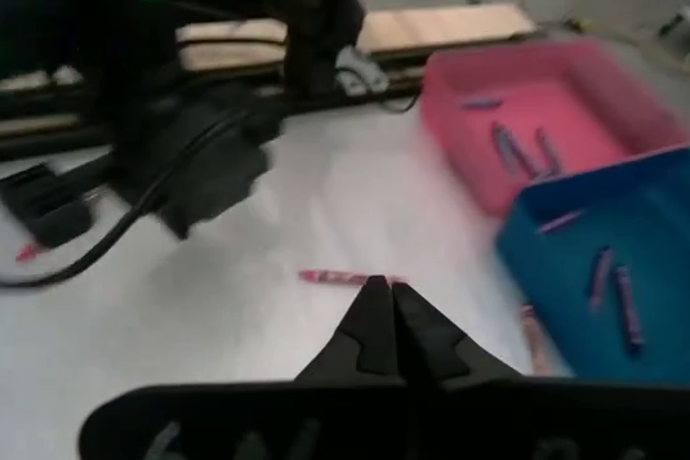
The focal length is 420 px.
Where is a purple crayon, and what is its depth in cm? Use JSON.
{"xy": [622, 272], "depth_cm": 40.4}
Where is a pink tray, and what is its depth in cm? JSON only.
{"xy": [565, 88], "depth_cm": 56.7}
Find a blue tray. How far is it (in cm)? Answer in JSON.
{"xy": [668, 213], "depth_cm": 46.6}
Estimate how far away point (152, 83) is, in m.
0.230
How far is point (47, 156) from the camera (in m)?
0.378
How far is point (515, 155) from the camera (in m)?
0.474
